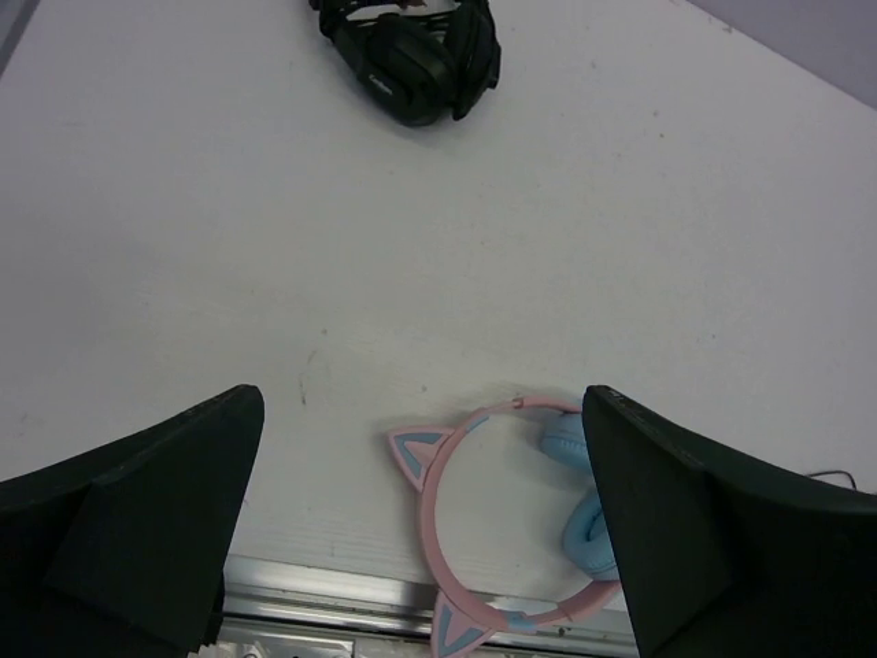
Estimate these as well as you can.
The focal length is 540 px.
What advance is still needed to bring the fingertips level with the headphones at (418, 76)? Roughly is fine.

~0.34 m

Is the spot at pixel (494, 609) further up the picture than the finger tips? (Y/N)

N

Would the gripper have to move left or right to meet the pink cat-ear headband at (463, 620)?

right

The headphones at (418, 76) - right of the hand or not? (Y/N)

N

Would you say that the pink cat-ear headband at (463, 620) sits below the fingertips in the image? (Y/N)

Y

